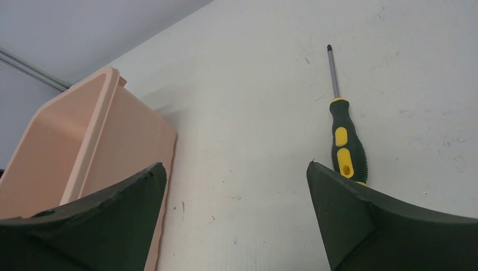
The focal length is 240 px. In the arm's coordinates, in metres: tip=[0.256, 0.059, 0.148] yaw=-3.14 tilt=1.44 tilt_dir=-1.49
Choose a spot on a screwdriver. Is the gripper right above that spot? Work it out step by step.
Screwdriver: pixel (346, 148)
Going straight down, the gripper lands at: (305, 213)
Error right in the image ≈ 0.055 m
Error up in the image ≈ 0.047 m
Image right, in the arm's axes = (cos(yaw), sin(yaw)) = (cos(-3.14), sin(-3.14)) = (-1.000, -0.002)
Image up, in the arm's axes = (-sin(yaw), cos(yaw)) = (0.002, -1.000)
Move = error right × image right + error up × image up = 0.055 × (-1.000, -0.002) + 0.047 × (0.002, -1.000) = (-0.055, -0.047) m
Goal = tip + move = (0.256, 0.059) + (-0.055, -0.047) = (0.201, 0.012) m
Length of the move = √((-0.055)² + (-0.047)²) = 0.072 m
Lined up (within 0.02 m)? 0.072 ≥ 0.02, so no
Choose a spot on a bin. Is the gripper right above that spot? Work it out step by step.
Bin: pixel (102, 130)
Going straight down, the gripper lands at: (305, 213)
Error right in the image ≈ -0.174 m
Error up in the image ≈ 0.082 m
Image right, in the arm's axes = (cos(yaw), sin(yaw)) = (cos(-3.14), sin(-3.14)) = (-1.000, -0.002)
Image up, in the arm's axes = (-sin(yaw), cos(yaw)) = (0.002, -1.000)
Move = error right × image right + error up × image up = -0.174 × (-1.000, -0.002) + 0.082 × (0.002, -1.000) = (0.174, -0.082) m
Goal = tip + move = (0.256, 0.059) + (0.174, -0.082) = (0.430, -0.023) m
Length of the move = √(0.174² + (-0.082)²) = 0.192 m
Lined up (within 0.02 m)? 0.192 ≥ 0.02, so no
